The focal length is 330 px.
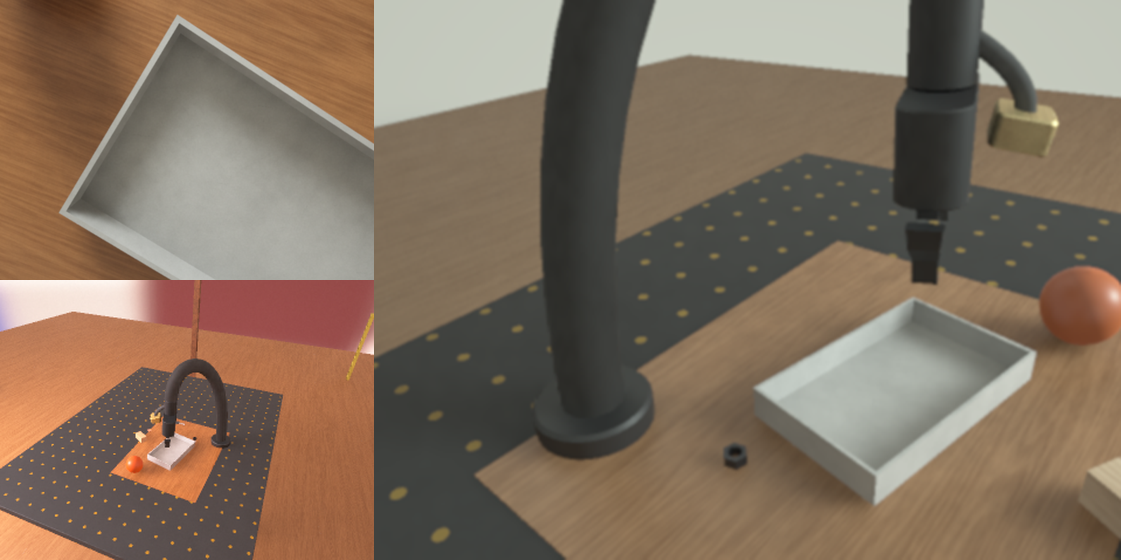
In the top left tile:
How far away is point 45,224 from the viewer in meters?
0.197

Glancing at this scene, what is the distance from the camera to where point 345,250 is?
194 mm

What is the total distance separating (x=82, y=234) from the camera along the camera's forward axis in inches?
7.77

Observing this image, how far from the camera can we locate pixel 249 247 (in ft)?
0.638

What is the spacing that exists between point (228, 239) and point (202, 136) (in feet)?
0.210

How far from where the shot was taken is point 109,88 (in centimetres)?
18.7

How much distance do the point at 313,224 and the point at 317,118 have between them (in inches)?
2.53

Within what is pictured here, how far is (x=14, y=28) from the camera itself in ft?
0.604

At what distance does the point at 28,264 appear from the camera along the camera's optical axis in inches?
7.87

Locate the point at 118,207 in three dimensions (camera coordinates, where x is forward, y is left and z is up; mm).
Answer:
(192, 41, -40)

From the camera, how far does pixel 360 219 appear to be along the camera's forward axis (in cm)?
19.2

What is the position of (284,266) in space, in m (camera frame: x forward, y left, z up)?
(0.196, -0.059, -0.077)

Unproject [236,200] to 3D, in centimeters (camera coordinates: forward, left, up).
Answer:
(19.1, -2.9, -3.6)

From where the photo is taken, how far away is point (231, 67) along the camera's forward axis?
183 millimetres
